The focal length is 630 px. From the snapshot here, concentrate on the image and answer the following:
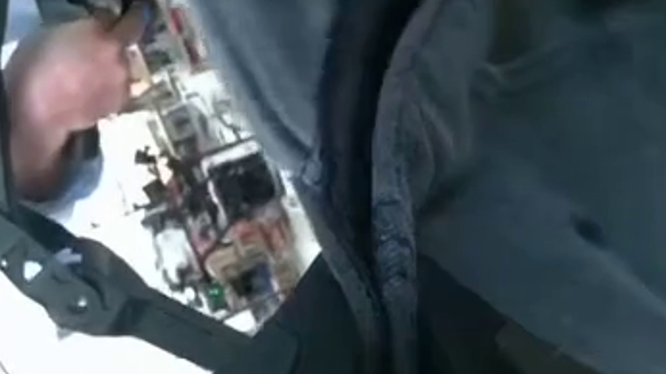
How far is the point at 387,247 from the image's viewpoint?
8.9 centimetres

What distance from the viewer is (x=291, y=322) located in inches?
2.93

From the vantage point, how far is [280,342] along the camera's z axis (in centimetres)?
7.0

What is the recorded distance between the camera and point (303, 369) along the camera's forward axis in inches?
2.53
